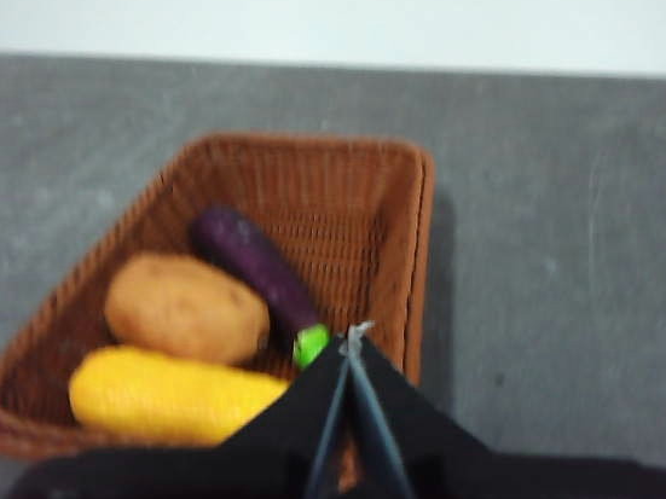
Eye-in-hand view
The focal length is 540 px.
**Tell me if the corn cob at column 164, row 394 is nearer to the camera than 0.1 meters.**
No.

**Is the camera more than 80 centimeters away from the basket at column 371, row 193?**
No.

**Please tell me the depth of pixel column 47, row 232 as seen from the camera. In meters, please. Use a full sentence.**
Pixel column 47, row 232 has a depth from the camera of 0.444 meters.

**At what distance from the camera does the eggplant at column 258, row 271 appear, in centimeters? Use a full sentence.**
From the viewpoint of this photo, the eggplant at column 258, row 271 is 32.4 centimeters away.

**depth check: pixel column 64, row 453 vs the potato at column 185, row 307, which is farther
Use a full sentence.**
Of pixel column 64, row 453 and the potato at column 185, row 307, the camera is farther from the potato at column 185, row 307.

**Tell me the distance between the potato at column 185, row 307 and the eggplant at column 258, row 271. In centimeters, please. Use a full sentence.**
Between the potato at column 185, row 307 and the eggplant at column 258, row 271, the distance is 5.6 centimeters.

